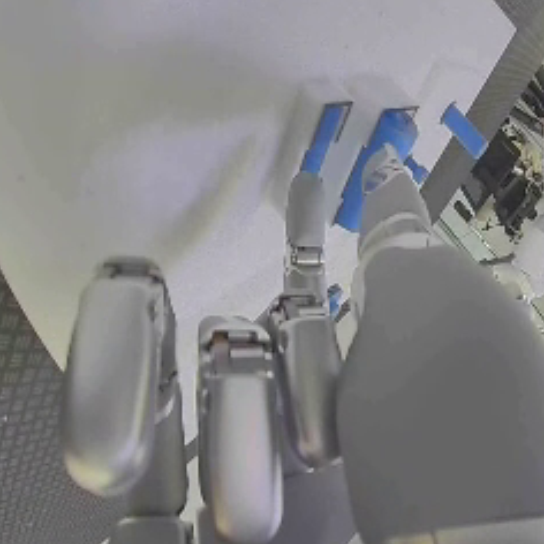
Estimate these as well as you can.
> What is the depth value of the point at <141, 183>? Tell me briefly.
3.8 inches, roughly.
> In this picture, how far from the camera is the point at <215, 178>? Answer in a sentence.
The camera is 4.7 inches from the point at <215, 178>.
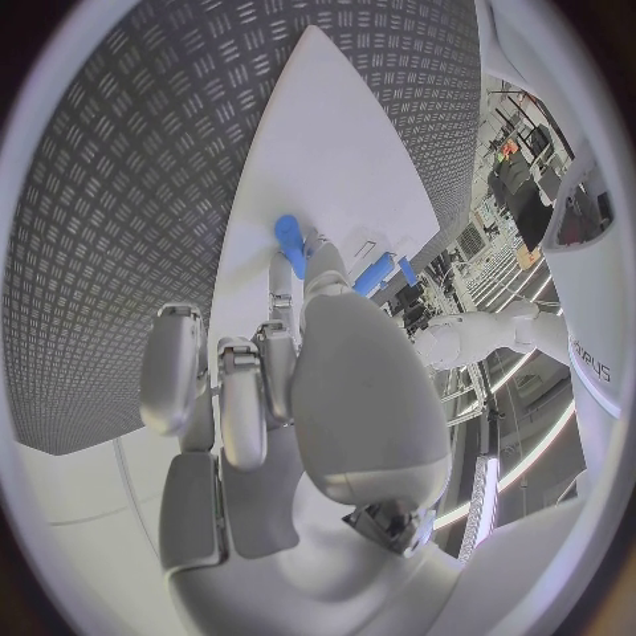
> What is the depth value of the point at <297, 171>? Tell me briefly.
3.1 inches, roughly.
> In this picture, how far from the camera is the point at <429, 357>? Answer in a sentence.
The camera is 14.6 inches from the point at <429, 357>.
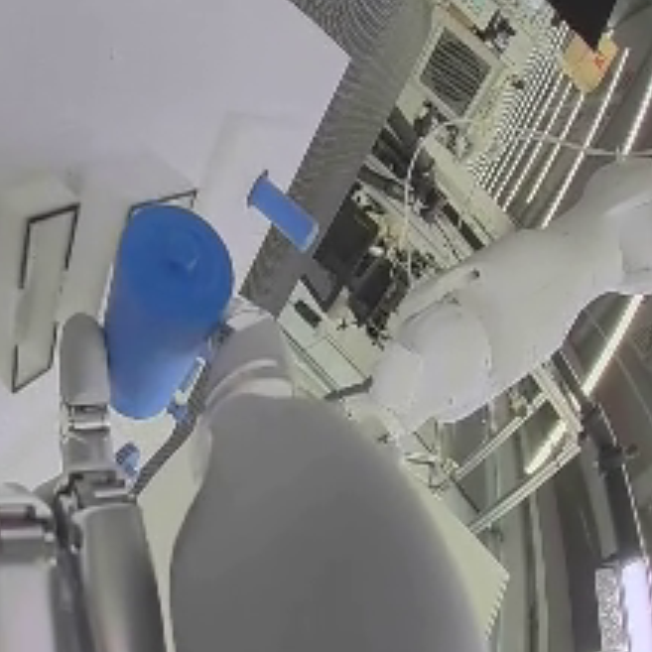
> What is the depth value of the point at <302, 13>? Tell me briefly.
7.5 inches, roughly.
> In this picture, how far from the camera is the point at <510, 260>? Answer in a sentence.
The camera is 15.7 inches from the point at <510, 260>.
